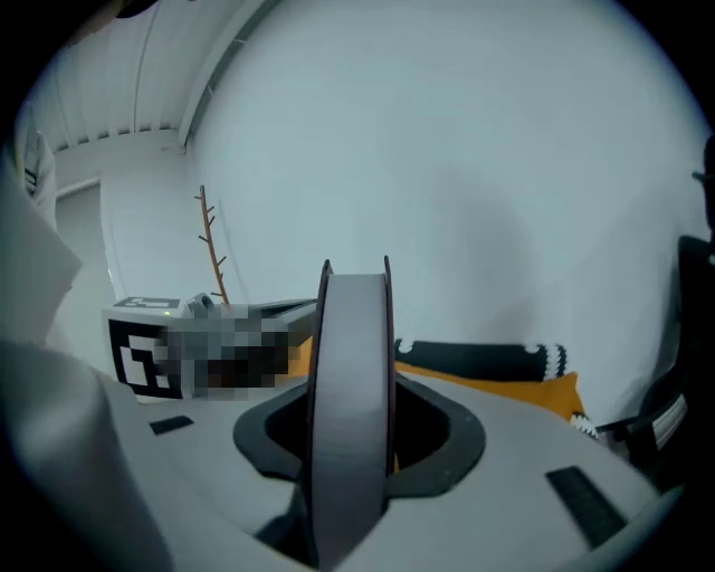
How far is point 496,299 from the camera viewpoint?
1.348 ft

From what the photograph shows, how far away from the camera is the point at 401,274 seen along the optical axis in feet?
1.766

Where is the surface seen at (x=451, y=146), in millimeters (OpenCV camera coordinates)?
(243, -360, 332)

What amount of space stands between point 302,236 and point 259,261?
0.453 metres

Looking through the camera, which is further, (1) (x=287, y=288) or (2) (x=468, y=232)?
(1) (x=287, y=288)

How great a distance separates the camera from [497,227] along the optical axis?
1.155 feet

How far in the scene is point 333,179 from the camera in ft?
1.747

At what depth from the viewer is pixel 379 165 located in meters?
0.444

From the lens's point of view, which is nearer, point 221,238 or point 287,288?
point 287,288

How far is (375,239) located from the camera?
0.541 metres

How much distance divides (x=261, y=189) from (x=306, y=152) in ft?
1.167

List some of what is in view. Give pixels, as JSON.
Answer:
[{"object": "grey page block", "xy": [351, 391]}]

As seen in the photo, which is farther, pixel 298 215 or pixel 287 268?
pixel 287 268

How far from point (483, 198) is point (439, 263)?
213 mm

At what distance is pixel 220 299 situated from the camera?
1040 mm

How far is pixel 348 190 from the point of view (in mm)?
523

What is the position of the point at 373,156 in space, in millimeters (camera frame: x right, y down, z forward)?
(46, -392, 441)

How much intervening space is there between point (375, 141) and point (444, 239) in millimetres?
360
